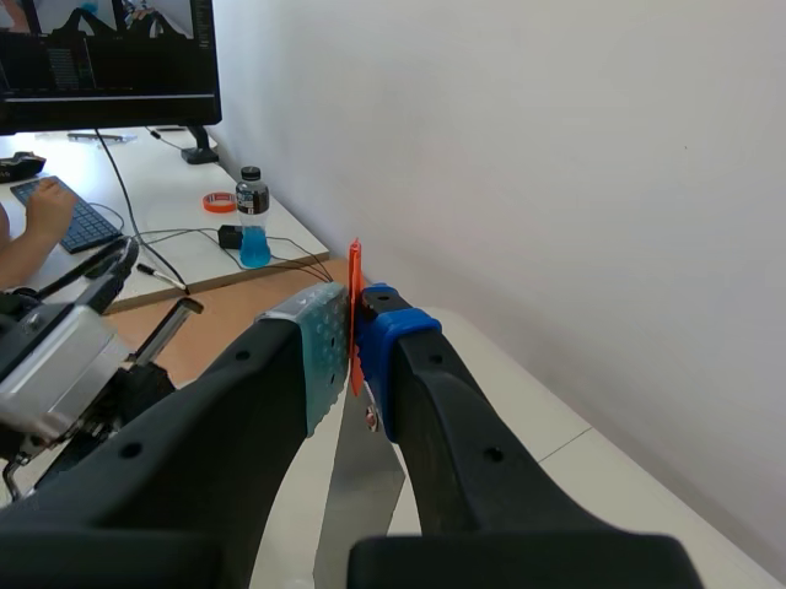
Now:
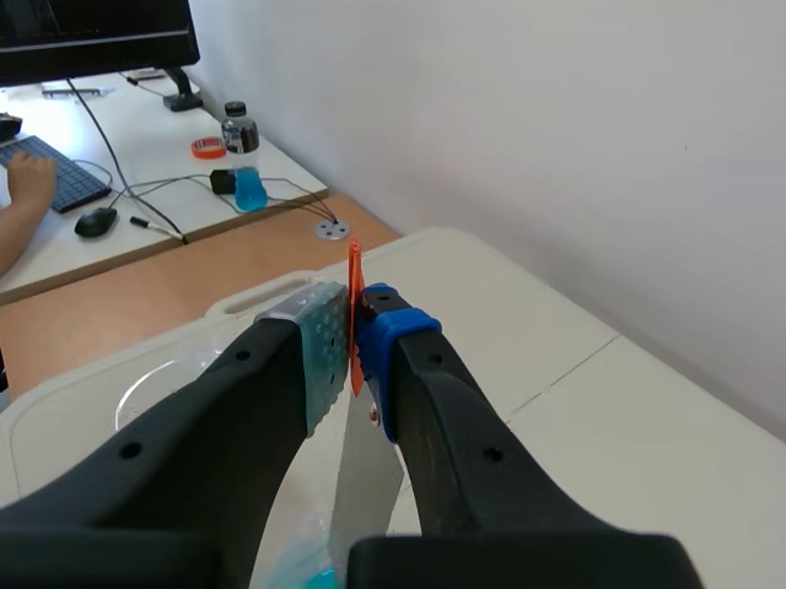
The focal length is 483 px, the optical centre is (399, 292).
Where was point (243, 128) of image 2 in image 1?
[256, 191]
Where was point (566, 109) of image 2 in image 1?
[555, 211]
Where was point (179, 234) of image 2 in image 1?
[183, 285]
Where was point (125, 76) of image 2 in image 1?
[150, 130]
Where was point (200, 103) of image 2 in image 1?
[216, 158]
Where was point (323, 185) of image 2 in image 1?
[324, 248]
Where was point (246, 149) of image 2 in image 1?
[256, 210]
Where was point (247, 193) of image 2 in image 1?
[252, 250]
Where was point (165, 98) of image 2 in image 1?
[183, 151]
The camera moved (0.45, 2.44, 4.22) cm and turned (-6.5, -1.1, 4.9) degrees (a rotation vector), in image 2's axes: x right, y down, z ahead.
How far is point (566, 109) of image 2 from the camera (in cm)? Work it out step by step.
Same point in image 1: (555, 211)
Lens distortion: small
Corrected for the turn = (555, 211) rotated by (6.5, 1.1, -4.9) degrees = (560, 139)
Parallax in y = 139 - 109 = 30 px
Pixels from centre = 139 - 292 = -153 px
Depth = (focal length × move down - pixels from centre × move ahead) / parallax = (483 × 2.44 - (-153) × 4.22) / 30 = (1178.52 - (-645.66)) / 30 = 1824.18 / 30 = 60.8 cm
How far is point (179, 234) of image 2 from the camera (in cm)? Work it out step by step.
Same point in image 1: (183, 285)
Lens distortion: small
Corrected for the turn = (183, 285) rotated by (6.5, 1.1, -4.9) degrees = (191, 248)
Parallax in y = 248 - 234 = 14 px
Pixels from centre = 248 - 292 = -44 px
Depth = (focal length × move down - pixels from centre × move ahead) / parallax = (483 × 2.44 - (-44) × 4.22) / 14 = (1178.52 - (-185.68)) / 14 = 1364.2 / 14 = 97.4 cm
